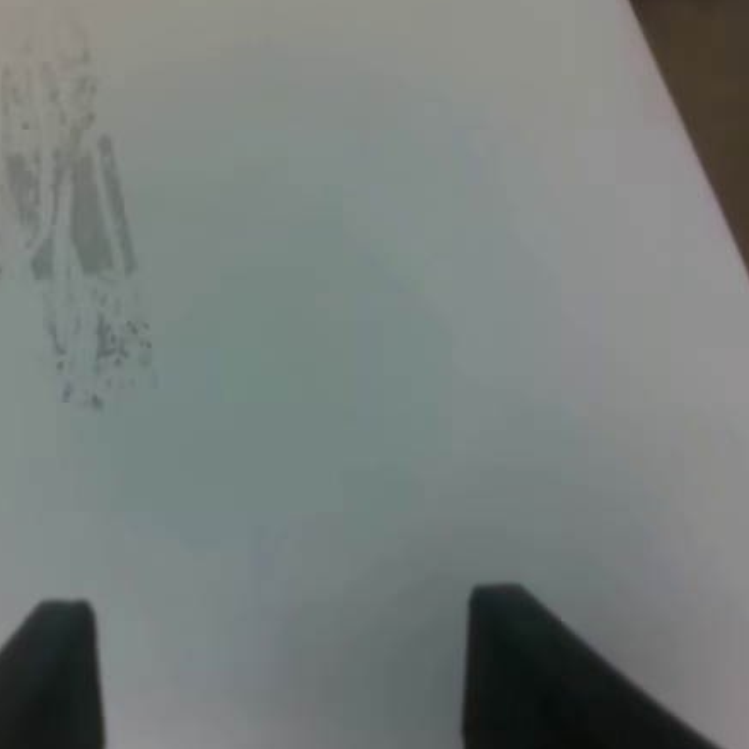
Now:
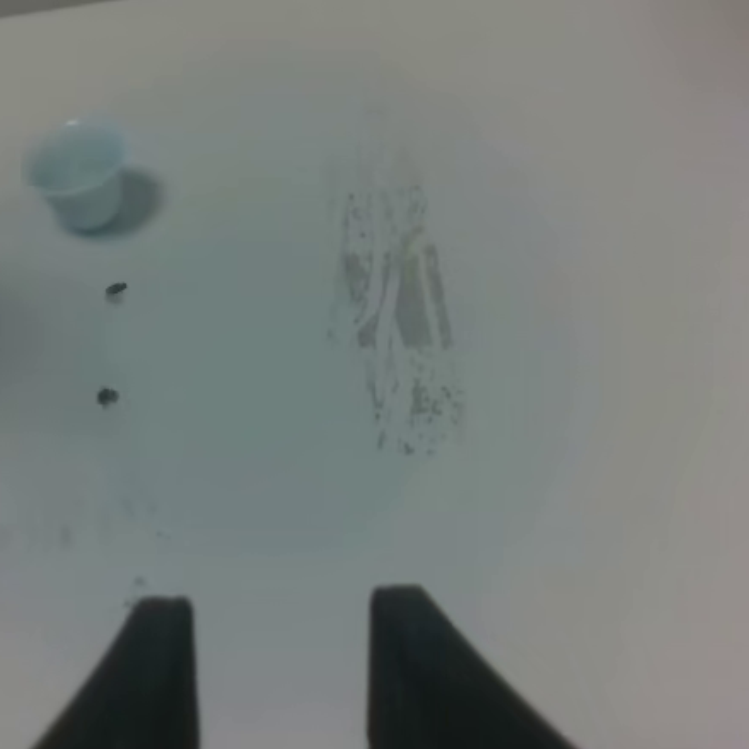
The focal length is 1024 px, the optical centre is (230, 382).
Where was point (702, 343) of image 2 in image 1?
[384, 249]
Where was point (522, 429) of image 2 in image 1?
[212, 367]
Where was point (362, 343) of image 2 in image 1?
[37, 274]
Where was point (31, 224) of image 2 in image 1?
out of view
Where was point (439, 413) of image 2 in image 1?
[126, 355]
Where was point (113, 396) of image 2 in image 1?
out of view
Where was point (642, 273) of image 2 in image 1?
[326, 165]
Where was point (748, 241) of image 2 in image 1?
[429, 119]
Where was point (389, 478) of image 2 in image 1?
[78, 440]
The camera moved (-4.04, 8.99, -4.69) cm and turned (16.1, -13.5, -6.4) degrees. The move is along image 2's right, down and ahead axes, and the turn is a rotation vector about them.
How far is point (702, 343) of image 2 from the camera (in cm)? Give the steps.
In image 1: (384, 249)
Lens distortion: small
Without the rotation = (384, 249) rotated by (-16.1, 13.5, 6.4) degrees = (646, 574)
Shift in y = 574 − 343 = 231 px
Pixels from centre = 574 − 382 = 192 px
Depth = (focal length × move down − pixels from centre × move ahead) / shift = (1024 × 8.99 − 192 × (-4.69)) / 231 = (9205.76 − (-900.48)) / 231 = 10106.24 / 231 = 43.7 cm
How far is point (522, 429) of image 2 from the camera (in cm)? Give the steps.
In image 1: (212, 367)
Lens distortion: small
Without the rotation = (212, 367) rotated by (-16.1, 13.5, 6.4) degrees = (447, 678)
Shift in y = 678 − 429 = 249 px
Pixels from centre = 678 − 382 = 296 px
Depth = (focal length × move down − pixels from centre × move ahead) / shift = (1024 × 8.99 − 296 × (-4.69)) / 249 = (9205.76 − (-1388.24)) / 249 = 10594 / 249 = 42.5 cm
